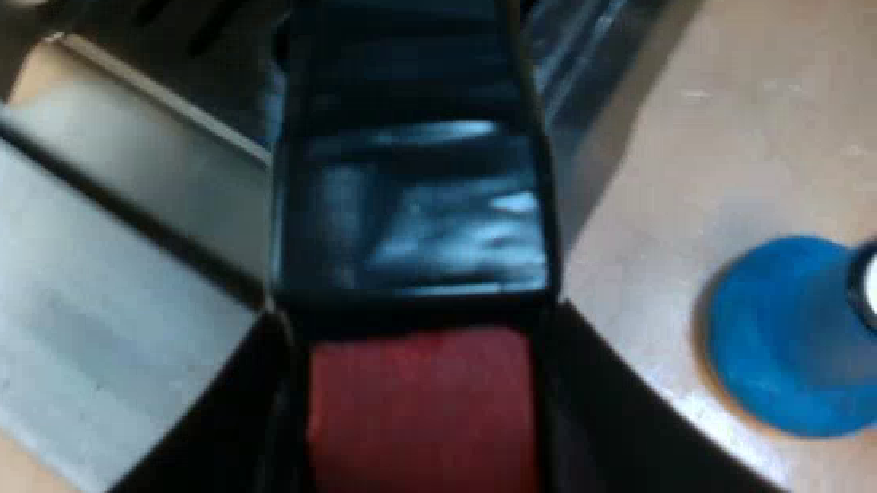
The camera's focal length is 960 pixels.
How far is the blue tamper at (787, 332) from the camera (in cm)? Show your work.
Real span ≈ 4.9 cm
Edge pixels: (787, 236), (787, 434)
Span in pixels = 434 − 236 = 198 px
Depth = focal length × real span ÷ span in pixels = 960 × 4.9 ÷ 198 = 23.8 cm
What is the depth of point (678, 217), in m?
0.268
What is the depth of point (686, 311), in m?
0.258
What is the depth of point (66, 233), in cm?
22.7
